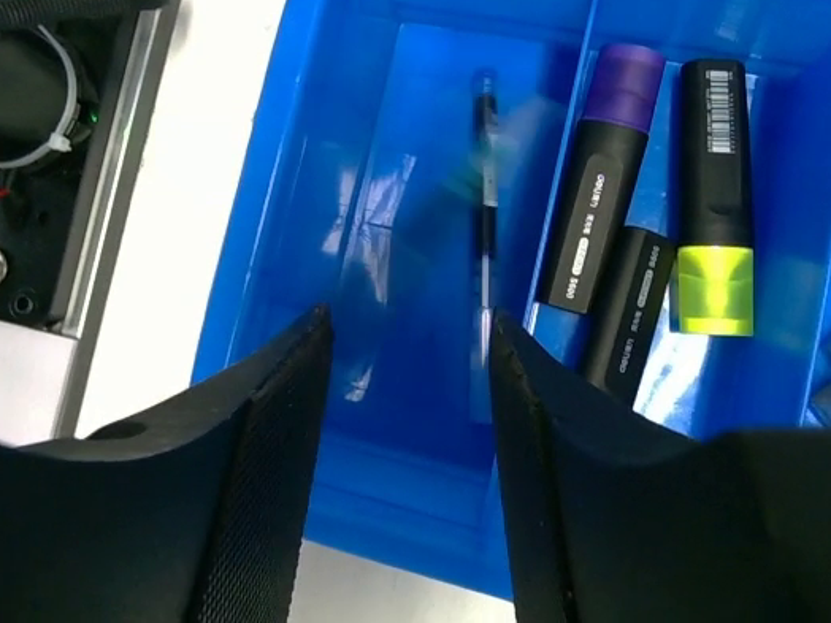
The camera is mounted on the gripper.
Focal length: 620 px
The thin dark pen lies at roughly 26 centimetres from the camera.
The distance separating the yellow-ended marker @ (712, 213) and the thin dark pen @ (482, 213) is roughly 9 centimetres.
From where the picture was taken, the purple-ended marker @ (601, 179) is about 23 centimetres away.
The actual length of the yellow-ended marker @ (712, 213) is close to 10 centimetres.
